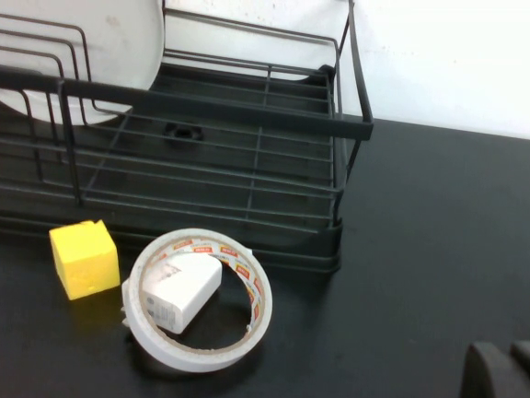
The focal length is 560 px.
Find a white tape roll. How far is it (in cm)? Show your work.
Position in the image: (178, 357)
Edge pixels: (133, 269), (263, 334)
Apparent size = sqrt((263 - 133)^2 + (334 - 269)^2) = 145 px
Actual size: about 9.5 cm
Distance = focal length * actual size / apparent size = 560 * 9.5 / 145 = 36.7 cm
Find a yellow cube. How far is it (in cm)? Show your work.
Position in the image: (85, 249)
Edge pixels: (77, 223), (94, 292)
Apparent size = sqrt((94 - 77)^2 + (292 - 223)^2) = 71 px
Actual size: about 5.1 cm
Distance = focal length * actual size / apparent size = 560 * 5.1 / 71 = 40.2 cm
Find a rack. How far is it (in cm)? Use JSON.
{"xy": [232, 147], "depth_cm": 54.9}
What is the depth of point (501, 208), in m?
0.560
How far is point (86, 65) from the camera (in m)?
0.529
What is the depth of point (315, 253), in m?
0.451
